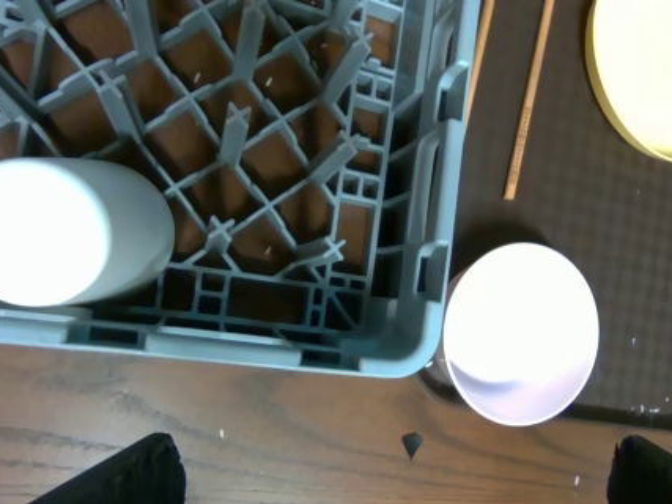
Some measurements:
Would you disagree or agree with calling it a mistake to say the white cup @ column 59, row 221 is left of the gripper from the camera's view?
disagree

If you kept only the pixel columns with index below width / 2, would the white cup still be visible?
yes

